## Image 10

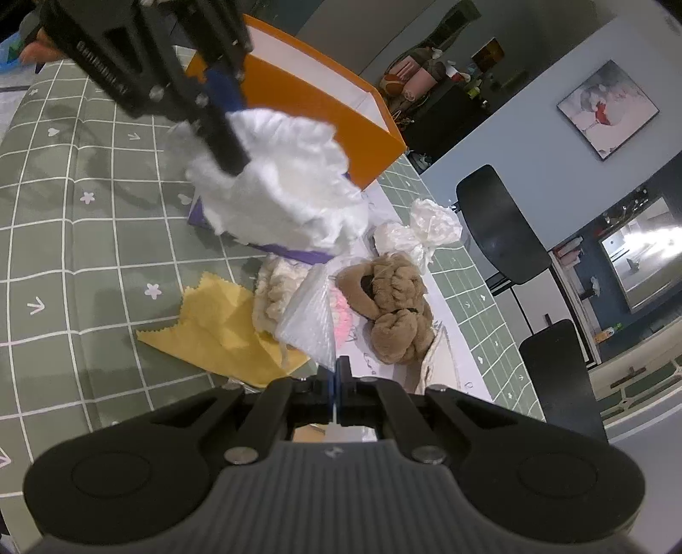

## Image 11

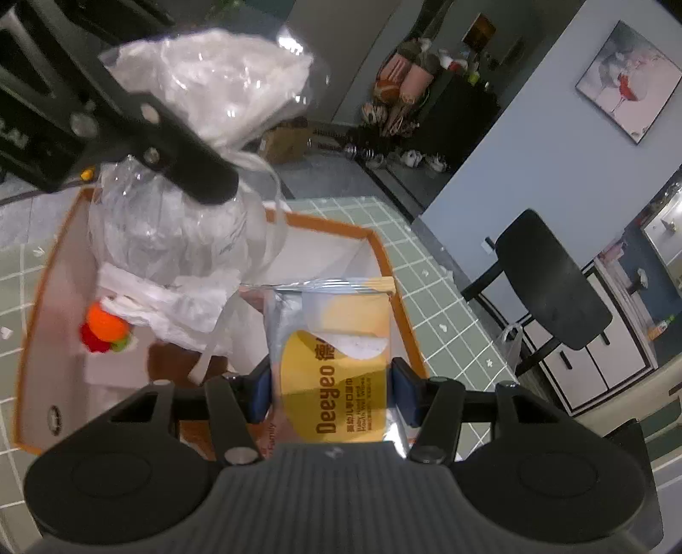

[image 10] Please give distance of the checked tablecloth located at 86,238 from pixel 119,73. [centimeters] 16.1
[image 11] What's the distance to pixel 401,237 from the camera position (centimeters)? 54.8
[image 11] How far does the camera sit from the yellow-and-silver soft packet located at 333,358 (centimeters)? 11.2
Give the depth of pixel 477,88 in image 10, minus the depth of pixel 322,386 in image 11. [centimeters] 247.1
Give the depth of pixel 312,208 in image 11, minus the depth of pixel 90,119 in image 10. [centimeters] 26.7
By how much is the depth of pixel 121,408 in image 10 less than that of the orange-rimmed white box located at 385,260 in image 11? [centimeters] 14.9
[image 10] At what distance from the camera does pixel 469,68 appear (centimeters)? 246.0
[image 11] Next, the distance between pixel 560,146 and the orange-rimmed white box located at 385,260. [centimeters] 156.5
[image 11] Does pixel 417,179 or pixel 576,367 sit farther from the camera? pixel 417,179
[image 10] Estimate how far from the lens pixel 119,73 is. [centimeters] 7.9
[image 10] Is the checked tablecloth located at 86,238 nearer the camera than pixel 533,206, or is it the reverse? checked tablecloth located at 86,238
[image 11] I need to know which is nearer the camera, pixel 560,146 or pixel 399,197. pixel 560,146
